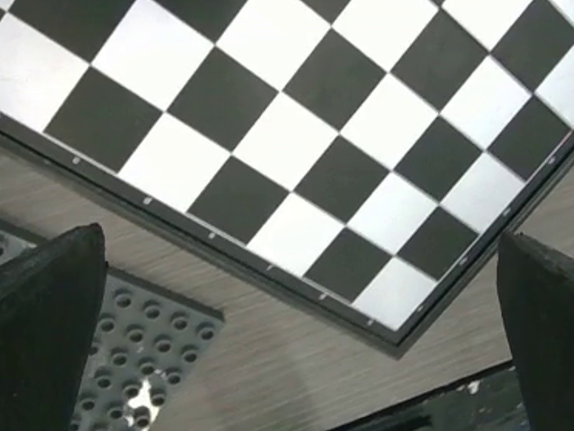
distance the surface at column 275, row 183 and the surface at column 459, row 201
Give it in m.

0.100m.

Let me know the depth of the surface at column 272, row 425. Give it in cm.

41.6cm.

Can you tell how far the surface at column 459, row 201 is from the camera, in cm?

34.2cm.

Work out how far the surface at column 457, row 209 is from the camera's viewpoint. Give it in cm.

34.4cm.

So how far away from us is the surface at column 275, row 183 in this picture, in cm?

31.0cm.

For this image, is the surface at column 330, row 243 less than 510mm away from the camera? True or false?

True.

